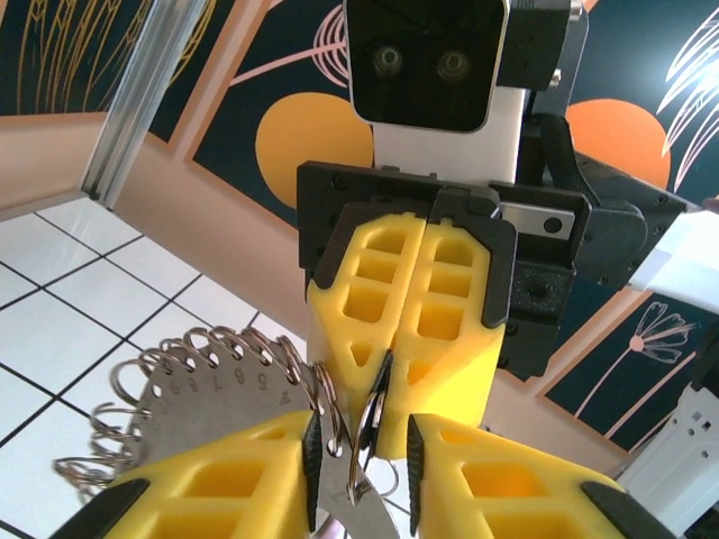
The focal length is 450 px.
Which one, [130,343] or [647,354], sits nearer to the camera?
[130,343]

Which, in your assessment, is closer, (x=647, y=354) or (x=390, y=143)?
(x=390, y=143)

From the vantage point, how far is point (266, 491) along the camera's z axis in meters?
0.062

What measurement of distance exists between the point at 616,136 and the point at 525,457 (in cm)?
66.5

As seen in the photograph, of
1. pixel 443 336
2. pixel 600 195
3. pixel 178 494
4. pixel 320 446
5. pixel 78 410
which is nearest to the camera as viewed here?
pixel 178 494

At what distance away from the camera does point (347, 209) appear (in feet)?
0.451

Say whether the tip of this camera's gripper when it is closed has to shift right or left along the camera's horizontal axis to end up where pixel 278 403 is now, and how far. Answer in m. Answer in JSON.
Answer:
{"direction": "left", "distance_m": 0.020}

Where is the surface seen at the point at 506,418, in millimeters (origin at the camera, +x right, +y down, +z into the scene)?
(265, 261, 788)

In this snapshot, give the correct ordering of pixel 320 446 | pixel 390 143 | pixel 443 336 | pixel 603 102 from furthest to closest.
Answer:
pixel 603 102 → pixel 390 143 → pixel 443 336 → pixel 320 446

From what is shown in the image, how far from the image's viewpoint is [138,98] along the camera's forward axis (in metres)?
0.632

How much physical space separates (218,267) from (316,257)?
60.6 cm

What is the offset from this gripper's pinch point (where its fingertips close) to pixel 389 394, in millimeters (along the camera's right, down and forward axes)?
(6, -8, 3)

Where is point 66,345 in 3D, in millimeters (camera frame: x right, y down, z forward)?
(-283, 71, 429)

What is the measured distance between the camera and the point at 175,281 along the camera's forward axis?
0.604 m

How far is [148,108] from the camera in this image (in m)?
0.648

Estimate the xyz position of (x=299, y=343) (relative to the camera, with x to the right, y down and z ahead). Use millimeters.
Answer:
(-87, 107, 670)

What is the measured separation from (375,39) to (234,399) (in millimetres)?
102

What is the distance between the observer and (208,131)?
0.665m

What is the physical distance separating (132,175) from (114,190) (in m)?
0.036

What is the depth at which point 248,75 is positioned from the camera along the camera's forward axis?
24.77 inches

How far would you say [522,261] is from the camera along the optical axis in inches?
6.21

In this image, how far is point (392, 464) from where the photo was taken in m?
0.560

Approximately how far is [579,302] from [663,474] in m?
0.345

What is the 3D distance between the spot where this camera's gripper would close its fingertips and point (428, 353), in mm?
23

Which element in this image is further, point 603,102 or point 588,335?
point 588,335

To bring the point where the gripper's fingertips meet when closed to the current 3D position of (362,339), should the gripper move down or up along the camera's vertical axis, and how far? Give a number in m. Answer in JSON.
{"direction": "up", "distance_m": 0.018}
